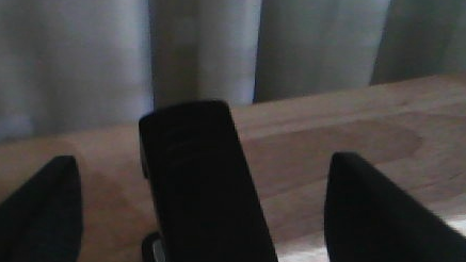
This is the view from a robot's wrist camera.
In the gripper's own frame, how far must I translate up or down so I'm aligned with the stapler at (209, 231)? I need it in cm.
You'd move 4.8 cm down.

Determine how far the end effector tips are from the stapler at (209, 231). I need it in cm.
6.5 cm, roughly.

